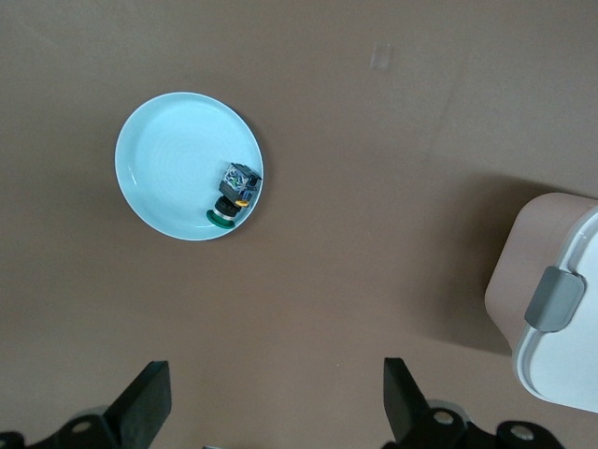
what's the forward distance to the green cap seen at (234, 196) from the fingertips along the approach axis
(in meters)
Still 0.285m.
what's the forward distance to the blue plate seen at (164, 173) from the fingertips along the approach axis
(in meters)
Still 0.314m.
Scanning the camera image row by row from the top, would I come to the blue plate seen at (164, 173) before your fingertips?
Yes.
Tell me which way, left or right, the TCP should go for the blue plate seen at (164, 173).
I'm going with left.
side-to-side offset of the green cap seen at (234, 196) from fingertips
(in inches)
Around 2.8in to the left.
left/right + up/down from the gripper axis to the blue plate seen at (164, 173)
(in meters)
The gripper should go 0.168m to the left and 0.106m up.
